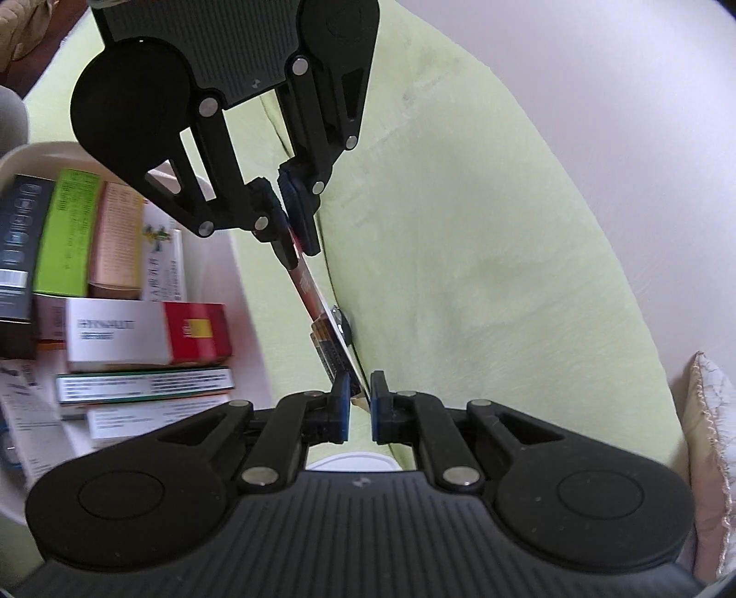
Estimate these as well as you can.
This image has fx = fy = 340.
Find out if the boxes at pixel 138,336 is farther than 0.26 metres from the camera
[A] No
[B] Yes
A
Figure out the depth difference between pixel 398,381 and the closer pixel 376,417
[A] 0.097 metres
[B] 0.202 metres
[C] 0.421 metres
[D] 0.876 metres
C
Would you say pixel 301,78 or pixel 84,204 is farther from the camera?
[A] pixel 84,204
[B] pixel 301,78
A
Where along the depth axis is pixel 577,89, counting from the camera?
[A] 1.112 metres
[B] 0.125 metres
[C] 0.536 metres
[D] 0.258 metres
C
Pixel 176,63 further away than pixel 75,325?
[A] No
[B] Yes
A
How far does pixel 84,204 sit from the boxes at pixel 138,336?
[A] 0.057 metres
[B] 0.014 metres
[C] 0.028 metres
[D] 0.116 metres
D
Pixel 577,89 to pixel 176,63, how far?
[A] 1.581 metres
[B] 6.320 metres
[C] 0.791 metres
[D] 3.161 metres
C
